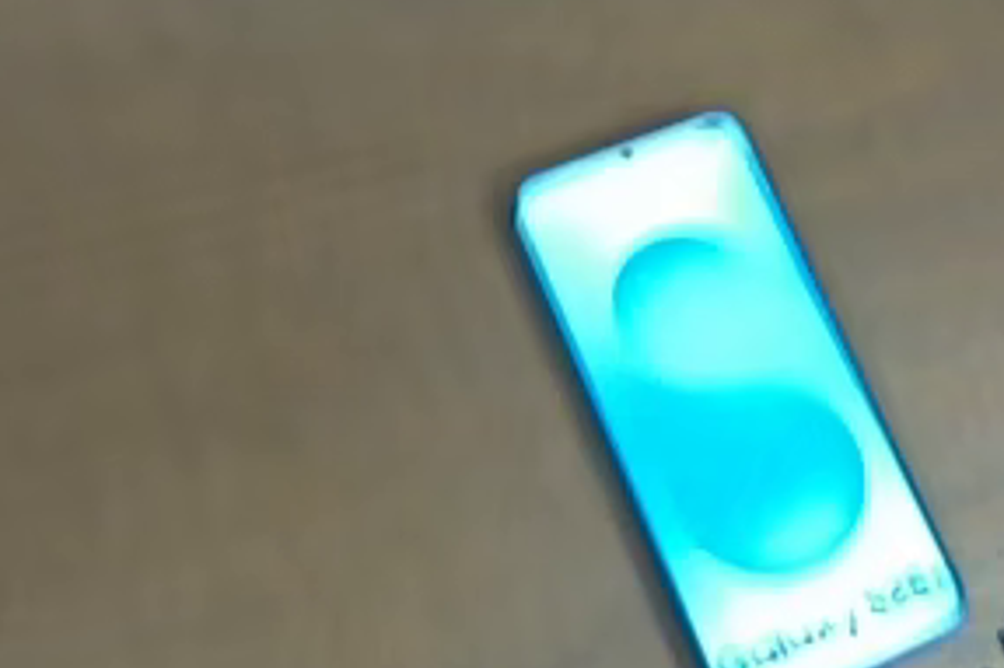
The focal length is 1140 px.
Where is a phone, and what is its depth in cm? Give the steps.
Pixel: (785, 515)
Edges: (618, 461), (847, 357)
Span in pixels = √((847 - 618)² + (461 - 357)²) = 252 px
Physical span ≈ 7.2 cm
Distance = focal length × physical span / span in pixels = 1140 × 7.2 / 252 = 32.6 cm
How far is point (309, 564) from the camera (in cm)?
30.3
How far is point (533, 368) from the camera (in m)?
0.323
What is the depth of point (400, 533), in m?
0.307
